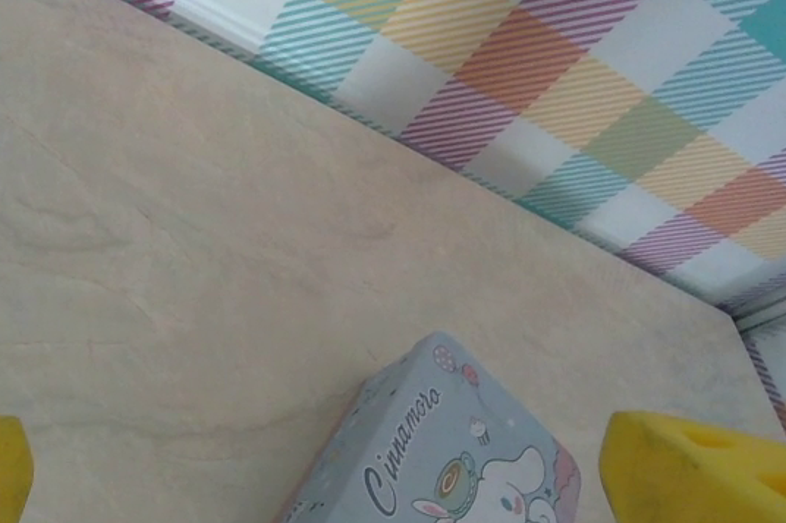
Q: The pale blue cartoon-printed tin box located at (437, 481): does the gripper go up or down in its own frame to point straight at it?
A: down
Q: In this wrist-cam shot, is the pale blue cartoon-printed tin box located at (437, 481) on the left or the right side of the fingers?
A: right
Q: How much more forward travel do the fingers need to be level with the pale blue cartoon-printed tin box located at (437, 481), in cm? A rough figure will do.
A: approx. 14 centimetres
